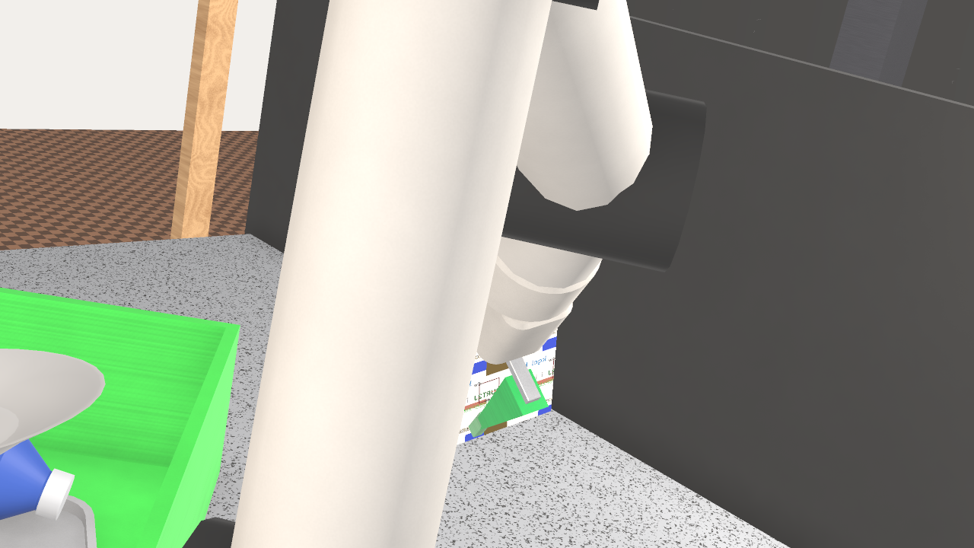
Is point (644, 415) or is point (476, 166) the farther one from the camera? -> point (644, 415)
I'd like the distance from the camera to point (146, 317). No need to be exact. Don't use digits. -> eighty-one centimetres
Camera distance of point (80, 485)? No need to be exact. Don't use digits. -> eighty centimetres
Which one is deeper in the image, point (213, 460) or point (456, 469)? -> point (456, 469)
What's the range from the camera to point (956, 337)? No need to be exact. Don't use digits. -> eighty-two centimetres
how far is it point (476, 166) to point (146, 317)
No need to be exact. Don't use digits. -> fifty-three centimetres
